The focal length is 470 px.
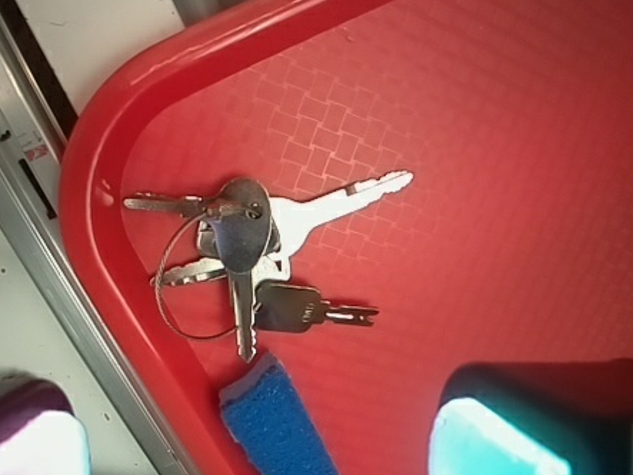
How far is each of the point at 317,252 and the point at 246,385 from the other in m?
0.06

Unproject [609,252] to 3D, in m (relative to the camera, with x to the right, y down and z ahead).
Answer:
(0.143, 0.007, 0.242)

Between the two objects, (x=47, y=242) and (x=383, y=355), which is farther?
(x=383, y=355)

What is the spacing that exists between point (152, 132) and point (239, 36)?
4.6 cm

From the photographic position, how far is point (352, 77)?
18.3 cm

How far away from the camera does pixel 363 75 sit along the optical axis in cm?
18.4

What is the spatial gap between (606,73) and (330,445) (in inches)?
8.18

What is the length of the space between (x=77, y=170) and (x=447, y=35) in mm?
150

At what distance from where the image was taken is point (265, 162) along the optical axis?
0.590ft

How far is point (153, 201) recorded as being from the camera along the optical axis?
6.60 inches

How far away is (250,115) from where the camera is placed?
0.573 ft

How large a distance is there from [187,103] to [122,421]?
0.450 ft

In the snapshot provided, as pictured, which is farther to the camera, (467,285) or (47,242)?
(467,285)

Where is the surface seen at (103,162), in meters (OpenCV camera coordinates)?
(-0.072, -0.026, 0.154)

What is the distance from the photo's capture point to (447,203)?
20.8cm

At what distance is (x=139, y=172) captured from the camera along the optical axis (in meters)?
0.17

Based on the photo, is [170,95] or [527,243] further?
[527,243]

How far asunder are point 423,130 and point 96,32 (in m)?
0.13

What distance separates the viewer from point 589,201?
0.758ft

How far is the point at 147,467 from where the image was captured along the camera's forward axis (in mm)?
202

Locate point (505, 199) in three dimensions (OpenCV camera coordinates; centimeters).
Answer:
(8.2, -1.6, 21.6)
